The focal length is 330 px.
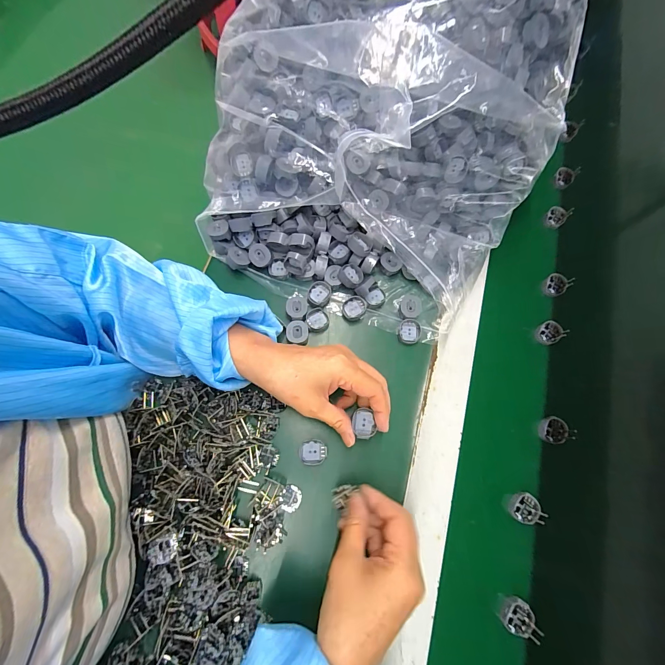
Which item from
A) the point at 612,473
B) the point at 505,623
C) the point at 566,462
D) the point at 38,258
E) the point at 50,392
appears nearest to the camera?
the point at 50,392

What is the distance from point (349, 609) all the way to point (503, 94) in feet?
1.583

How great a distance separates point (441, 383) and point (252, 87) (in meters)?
0.394

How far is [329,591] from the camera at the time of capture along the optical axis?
0.810 ft

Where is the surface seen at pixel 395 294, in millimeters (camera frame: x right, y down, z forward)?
(78, -48, 407)

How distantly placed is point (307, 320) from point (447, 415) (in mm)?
192

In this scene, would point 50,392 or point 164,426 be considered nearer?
point 50,392

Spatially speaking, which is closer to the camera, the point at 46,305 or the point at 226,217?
the point at 46,305

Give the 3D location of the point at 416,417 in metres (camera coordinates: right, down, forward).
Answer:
(0.093, 0.095, 0.364)

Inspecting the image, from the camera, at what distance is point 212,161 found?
394 mm

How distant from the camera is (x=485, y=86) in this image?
0.336 meters

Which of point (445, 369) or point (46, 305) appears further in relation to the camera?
point (445, 369)

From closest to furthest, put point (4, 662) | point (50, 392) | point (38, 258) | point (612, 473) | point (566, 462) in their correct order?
point (4, 662), point (50, 392), point (38, 258), point (612, 473), point (566, 462)

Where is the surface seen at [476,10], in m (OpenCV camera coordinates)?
(0.144, -0.321, 0.327)

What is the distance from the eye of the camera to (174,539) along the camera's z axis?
0.977 feet

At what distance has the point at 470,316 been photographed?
0.400 m

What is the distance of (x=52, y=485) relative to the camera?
0.781 feet

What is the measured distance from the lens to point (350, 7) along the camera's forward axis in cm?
33.8

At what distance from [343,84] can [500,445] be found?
43.8cm

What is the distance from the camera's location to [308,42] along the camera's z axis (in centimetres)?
34.5

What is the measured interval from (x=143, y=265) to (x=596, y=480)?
2.478 ft

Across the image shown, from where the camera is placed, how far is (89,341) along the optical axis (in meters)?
0.297

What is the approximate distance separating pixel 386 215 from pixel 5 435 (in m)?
0.373
